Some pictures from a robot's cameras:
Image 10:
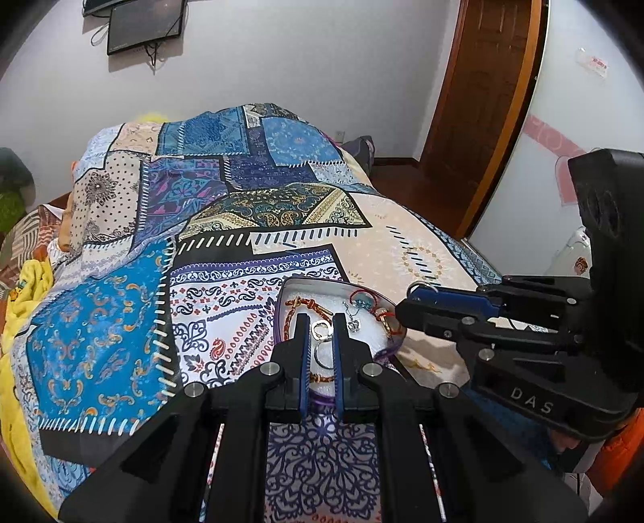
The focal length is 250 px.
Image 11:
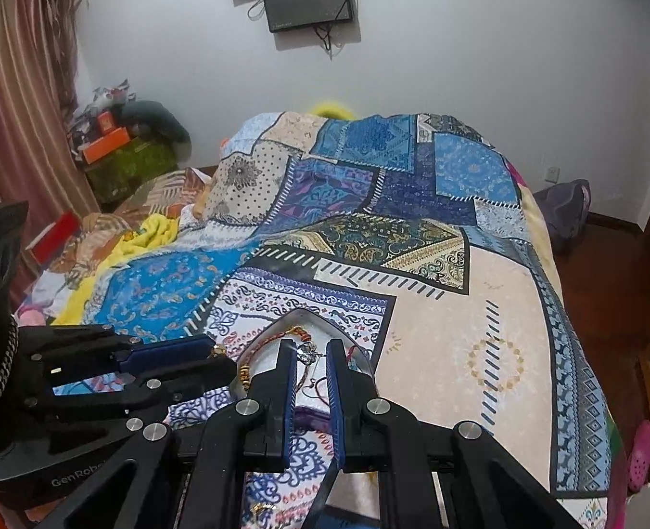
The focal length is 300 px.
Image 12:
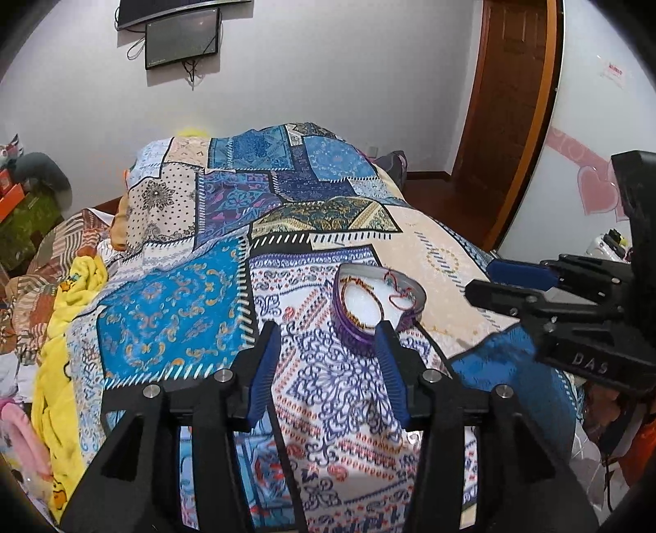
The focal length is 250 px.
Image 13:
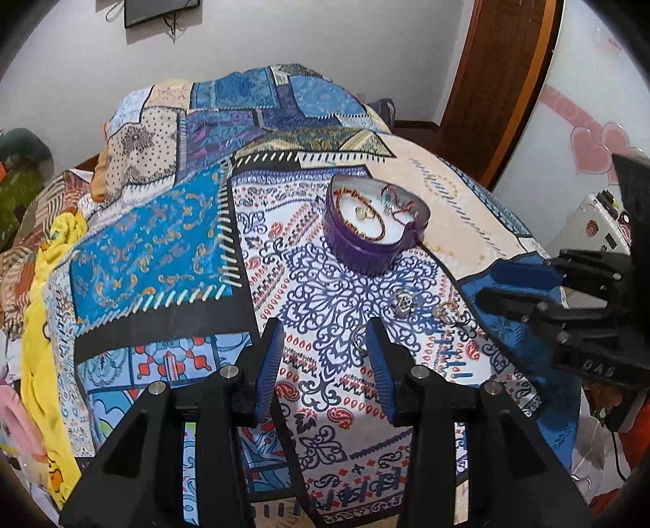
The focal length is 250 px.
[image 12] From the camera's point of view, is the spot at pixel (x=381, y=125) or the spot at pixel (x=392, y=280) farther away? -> The spot at pixel (x=381, y=125).
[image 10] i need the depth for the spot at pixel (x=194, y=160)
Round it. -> Approximately 19 inches.
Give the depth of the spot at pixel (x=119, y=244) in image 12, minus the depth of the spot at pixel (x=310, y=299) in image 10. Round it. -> 11 inches.
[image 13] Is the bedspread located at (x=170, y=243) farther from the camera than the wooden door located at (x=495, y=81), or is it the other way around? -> The wooden door.
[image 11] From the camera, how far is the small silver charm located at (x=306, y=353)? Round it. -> Approximately 9 inches.
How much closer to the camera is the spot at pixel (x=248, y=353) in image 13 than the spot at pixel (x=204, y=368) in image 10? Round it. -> 3 inches.
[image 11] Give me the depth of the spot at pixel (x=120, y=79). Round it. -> Approximately 54 inches.
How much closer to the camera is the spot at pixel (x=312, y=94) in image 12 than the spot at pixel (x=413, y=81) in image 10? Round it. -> 8 inches.
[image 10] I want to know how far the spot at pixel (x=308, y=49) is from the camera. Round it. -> Approximately 41 inches.
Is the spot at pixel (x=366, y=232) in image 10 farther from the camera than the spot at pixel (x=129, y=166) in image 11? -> Nope.
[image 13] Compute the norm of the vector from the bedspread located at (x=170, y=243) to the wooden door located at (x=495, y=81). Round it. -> Approximately 82 inches.
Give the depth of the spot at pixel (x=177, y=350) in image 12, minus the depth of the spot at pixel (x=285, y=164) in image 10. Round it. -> -15 inches.
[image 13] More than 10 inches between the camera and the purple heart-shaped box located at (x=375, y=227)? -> Nope.
